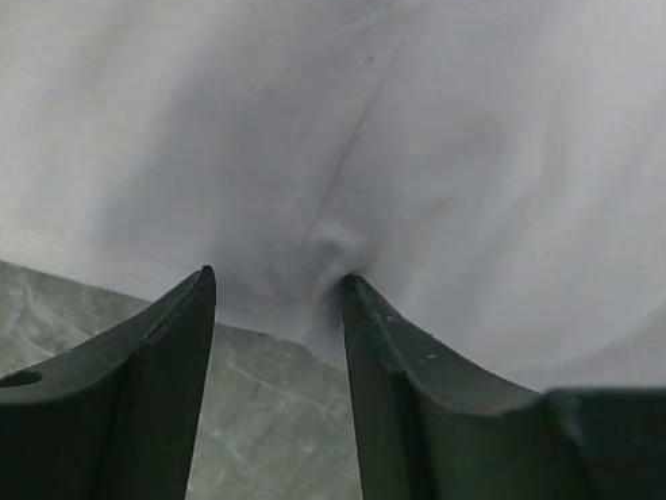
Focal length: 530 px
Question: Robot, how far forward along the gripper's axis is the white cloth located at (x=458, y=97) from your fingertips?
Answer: 3.7 cm.

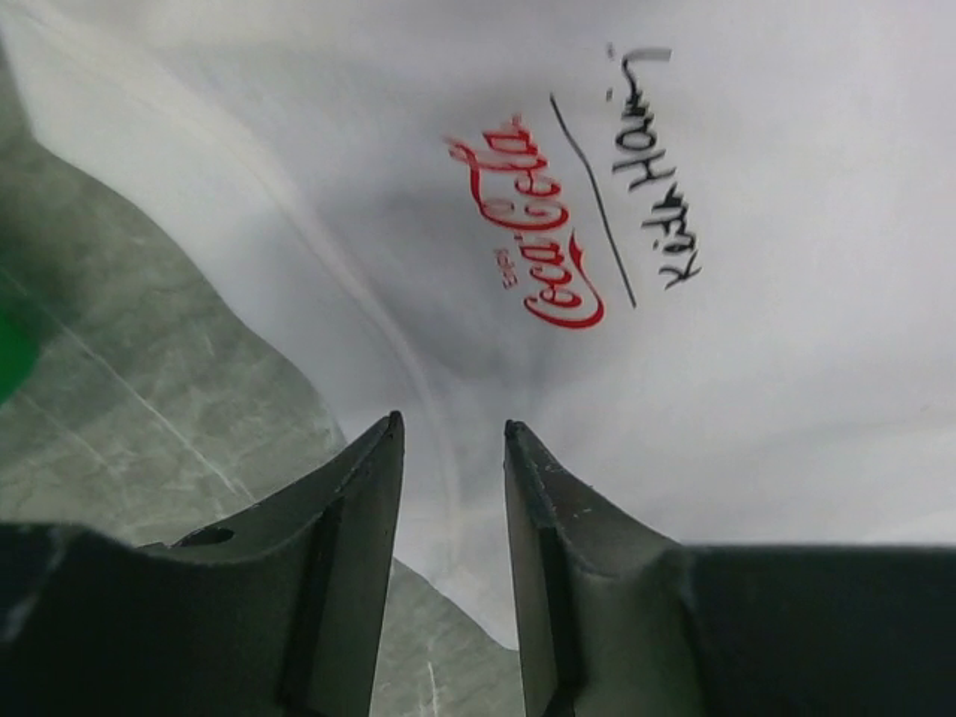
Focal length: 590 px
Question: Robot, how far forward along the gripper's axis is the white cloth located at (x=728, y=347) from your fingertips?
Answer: 2.8 cm.

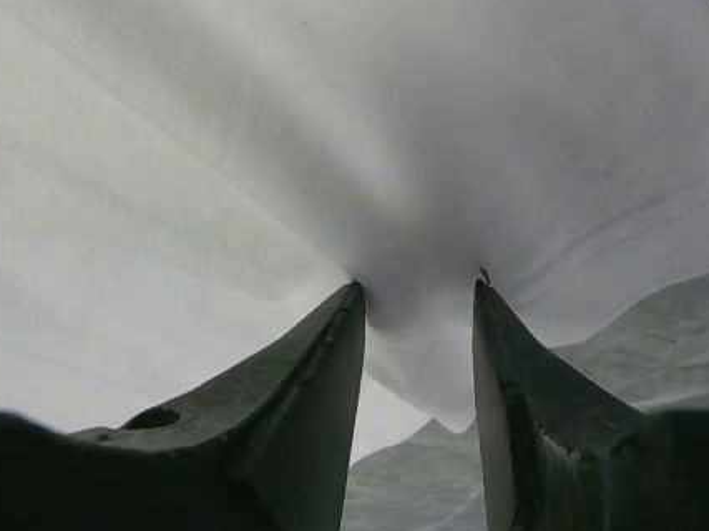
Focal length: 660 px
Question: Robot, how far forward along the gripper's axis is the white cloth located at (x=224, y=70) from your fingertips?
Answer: 1.4 cm.

